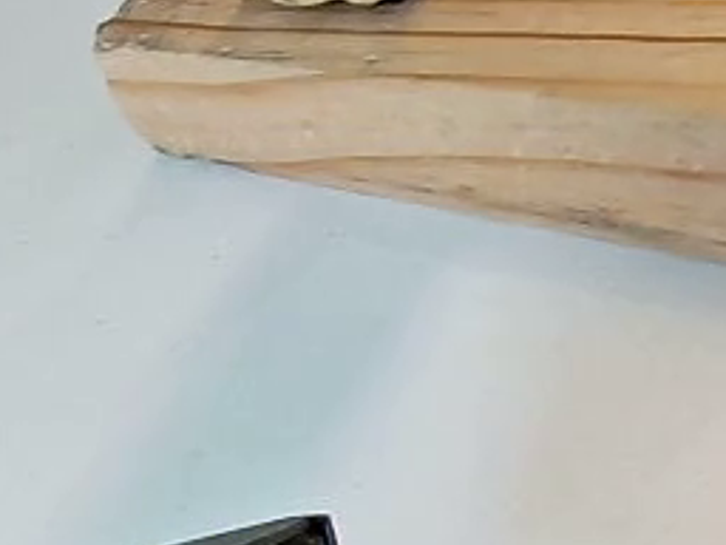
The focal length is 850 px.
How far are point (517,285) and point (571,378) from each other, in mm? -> about 25 mm
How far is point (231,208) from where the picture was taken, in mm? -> about 211 mm
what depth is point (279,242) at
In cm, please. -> about 19.6 cm
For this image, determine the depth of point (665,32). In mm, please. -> about 139 mm
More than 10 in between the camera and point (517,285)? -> no
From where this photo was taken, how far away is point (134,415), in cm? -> about 17.8 cm
